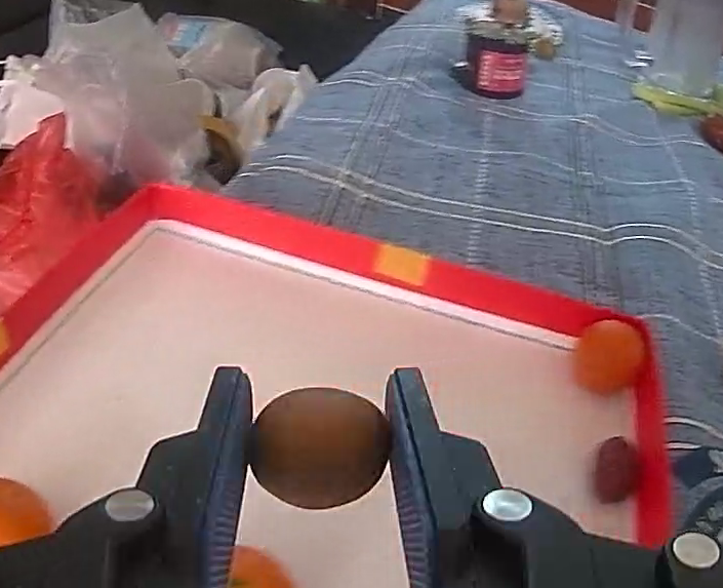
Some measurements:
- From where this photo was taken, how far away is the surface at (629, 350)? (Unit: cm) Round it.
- approx. 26 centimeters
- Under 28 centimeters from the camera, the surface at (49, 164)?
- no
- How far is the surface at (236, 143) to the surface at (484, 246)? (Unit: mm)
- approx. 650 millimeters
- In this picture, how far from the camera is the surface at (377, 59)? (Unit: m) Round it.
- approx. 0.53 meters
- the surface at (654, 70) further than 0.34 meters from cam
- yes
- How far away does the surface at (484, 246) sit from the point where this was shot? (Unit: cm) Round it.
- approx. 36 centimeters
